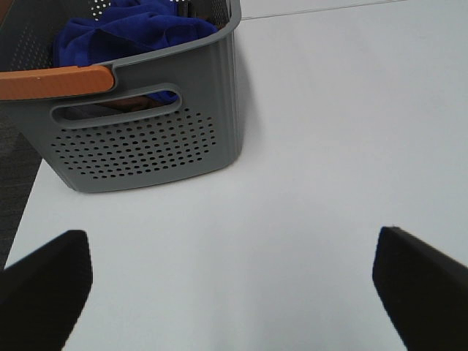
(1) Which way must you shift to be aligned with the orange handle at (55,81): left or right?
Solution: The answer is left.
(2) How far is the grey perforated basket at (145,138) from where the picture was taken?
Solution: That's 38.0 cm.
(3) Left or right of the gripper: the grey perforated basket at (145,138)?
Solution: Left, I think.
